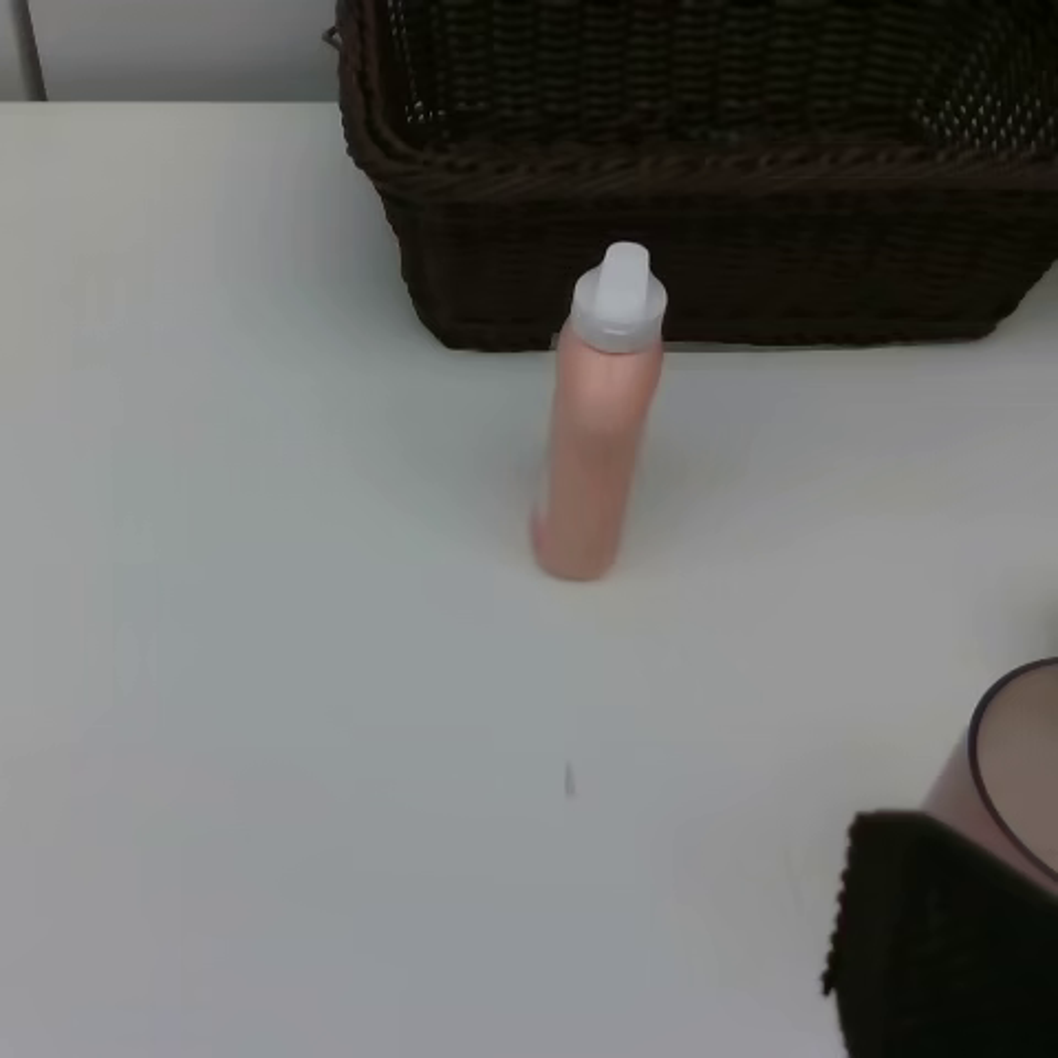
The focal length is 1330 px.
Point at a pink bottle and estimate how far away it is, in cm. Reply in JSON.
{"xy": [600, 422], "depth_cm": 40.8}
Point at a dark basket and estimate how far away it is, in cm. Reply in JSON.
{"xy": [684, 179], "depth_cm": 45.9}
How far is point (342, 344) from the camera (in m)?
0.547
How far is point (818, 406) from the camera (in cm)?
52.4
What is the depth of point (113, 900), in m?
0.388
